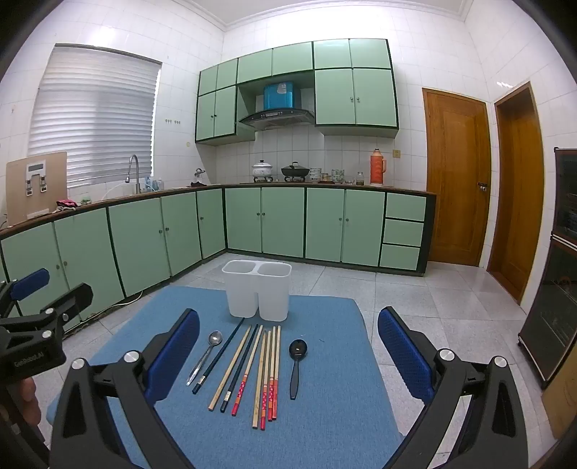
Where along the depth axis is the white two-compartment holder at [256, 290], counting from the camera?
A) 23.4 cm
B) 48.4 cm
B
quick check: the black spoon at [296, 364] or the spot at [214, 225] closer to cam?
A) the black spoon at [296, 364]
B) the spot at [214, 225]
A
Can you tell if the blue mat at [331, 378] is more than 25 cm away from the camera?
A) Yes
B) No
A
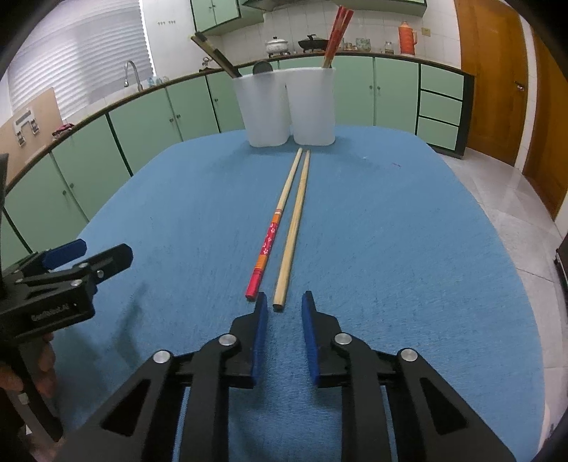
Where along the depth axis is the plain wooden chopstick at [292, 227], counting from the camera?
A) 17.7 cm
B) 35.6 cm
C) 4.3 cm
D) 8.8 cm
A
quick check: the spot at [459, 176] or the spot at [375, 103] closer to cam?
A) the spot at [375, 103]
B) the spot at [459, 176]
B
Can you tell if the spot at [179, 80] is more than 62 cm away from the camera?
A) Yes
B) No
A
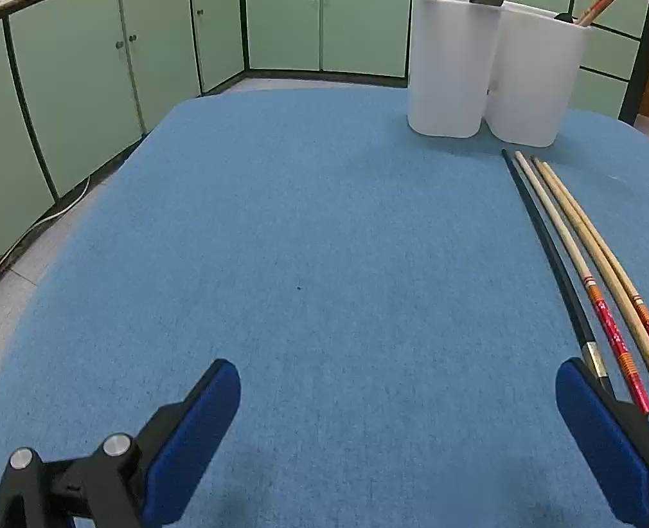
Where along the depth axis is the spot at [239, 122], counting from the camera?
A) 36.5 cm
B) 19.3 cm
A
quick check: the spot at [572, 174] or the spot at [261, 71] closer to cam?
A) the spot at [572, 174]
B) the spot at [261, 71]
A
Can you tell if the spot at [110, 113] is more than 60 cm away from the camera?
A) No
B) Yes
B
